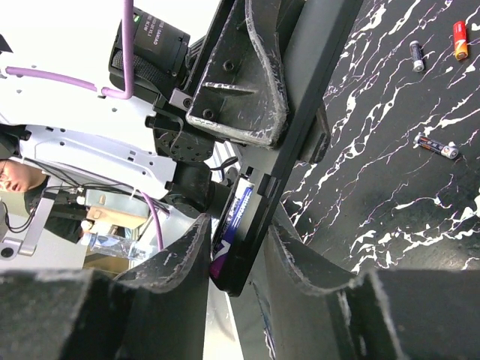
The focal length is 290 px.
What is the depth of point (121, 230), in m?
1.26
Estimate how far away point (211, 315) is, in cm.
49.7
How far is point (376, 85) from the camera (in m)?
0.39
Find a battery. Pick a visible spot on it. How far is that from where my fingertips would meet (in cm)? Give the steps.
Where the fingertips would meet: pixel (239, 221), depth: about 14.9 cm
Battery: pixel (448, 151), depth: about 27.2 cm
Forward = object depth - fingertip depth = 27.2 - 14.9 = 12.3 cm
Right of the fingertips: about 19.4 cm
Down from the fingertips: about -4.9 cm
Total distance = sqrt(forward^2 + right^2 + down^2) = sqrt(12.3^2 + 19.4^2 + (-4.9)^2) = 23.5 cm
